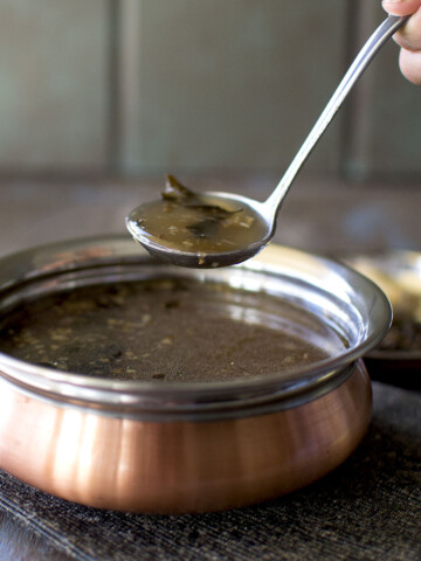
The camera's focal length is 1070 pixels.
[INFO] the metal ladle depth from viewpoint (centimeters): 49.7
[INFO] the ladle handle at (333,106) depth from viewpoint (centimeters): 47.8
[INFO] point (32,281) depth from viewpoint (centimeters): 53.1
